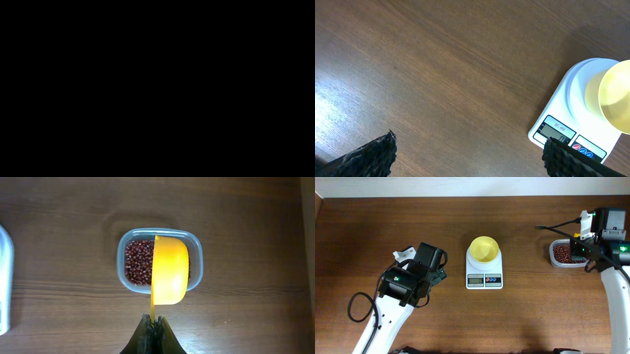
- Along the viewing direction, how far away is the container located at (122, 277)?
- roughly 27.6 cm
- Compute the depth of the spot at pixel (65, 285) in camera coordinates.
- roughly 32.4 cm
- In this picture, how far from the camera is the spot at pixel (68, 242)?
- roughly 33.4 cm
